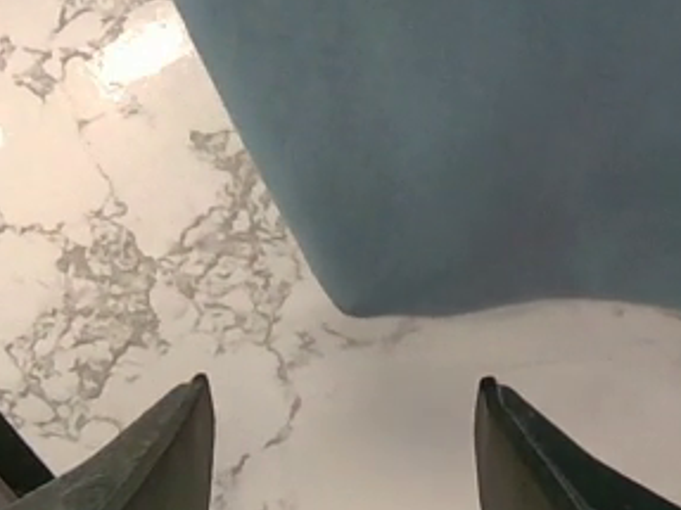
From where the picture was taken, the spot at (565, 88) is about 6.0 inches away.
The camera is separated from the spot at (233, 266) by 7.2 inches.
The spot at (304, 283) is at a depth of 7.2 inches.
